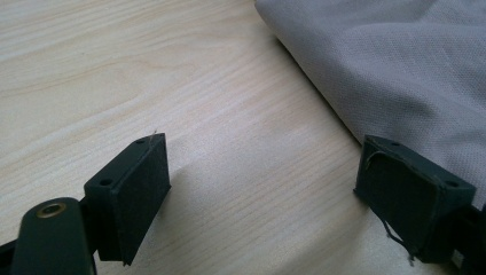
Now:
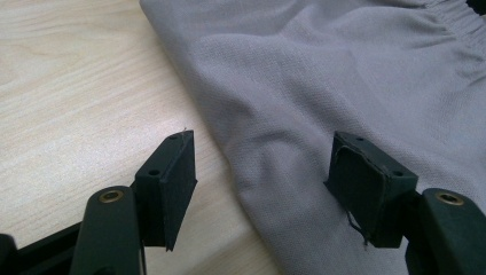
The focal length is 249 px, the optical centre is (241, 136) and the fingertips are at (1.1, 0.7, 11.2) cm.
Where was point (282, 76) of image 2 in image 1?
[453, 65]
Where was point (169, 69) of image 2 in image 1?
[288, 72]
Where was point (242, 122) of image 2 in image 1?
[415, 123]
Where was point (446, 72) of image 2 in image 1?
out of view
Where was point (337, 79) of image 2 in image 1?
out of view
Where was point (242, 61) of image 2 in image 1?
[398, 52]
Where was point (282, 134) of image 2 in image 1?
[474, 135]
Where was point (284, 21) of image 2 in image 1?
[424, 5]
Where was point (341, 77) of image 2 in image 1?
out of view
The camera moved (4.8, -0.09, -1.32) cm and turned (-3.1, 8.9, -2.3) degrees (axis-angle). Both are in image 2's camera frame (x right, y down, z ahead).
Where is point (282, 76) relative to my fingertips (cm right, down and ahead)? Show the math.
In image 1: (453, 65)
Lens distortion: small
With the camera's turn undone = (453, 65) rotated by (3.1, -8.9, 2.3) degrees = (399, 66)
Shift in x = 399 - 282 = 117 px
Pixels from centre = 399 - 241 = 158 px
Depth = (focal length × move right - pixels from centre × move ahead) / shift = (249 × 4.8 - 158 × (-1.32)) / 117 = (1195.2 - (-208.56)) / 117 = 1403.76 / 117 = 12.0 cm
Right of the camera = (x - centre x) × depth / focal length = (282 - 241) × 12.0 / 249 = 2.0 cm
Down from the camera = (y - centre y) × depth / focal length = (76 - 136) × 12.0 / 249 = -2.9 cm
From the fingertips = (right, down, depth) - fingertips = (2.0, -2.9, 12.0) - (1.1, 0.7, 11.2) = (0.9, -3.6, 0.8) cm
Between the fingers? no
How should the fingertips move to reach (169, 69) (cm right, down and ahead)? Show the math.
In image 1: (288, 72)
Lens distortion: small
With the camera's turn undone = (288, 72) rotated by (3.1, -8.9, 2.3) degrees = (252, 60)
Shift in x = 252 - 169 = 83 px
Pixels from centre = 252 - 241 = 11 px
Depth = (focal length × move right - pixels from centre × move ahead) / shift = (249 × 4.8 - 11 × (-1.32)) / 83 = (1195.2 - (-14.52)) / 83 = 1209.72 / 83 = 14.6 cm
Right of the camera = (x - centre x) × depth / focal length = (169 - 241) × 14.6 / 249 = -4.2 cm
Down from the camera = (y - centre y) × depth / focal length = (69 - 136) × 14.6 / 249 = -3.9 cm
From the fingertips = (right, down, depth) - fingertips = (-4.2, -3.9, 14.6) - (1.1, 0.7, 11.2) = (-5.3, -4.6, 3.4) cm
Between the fingers? no
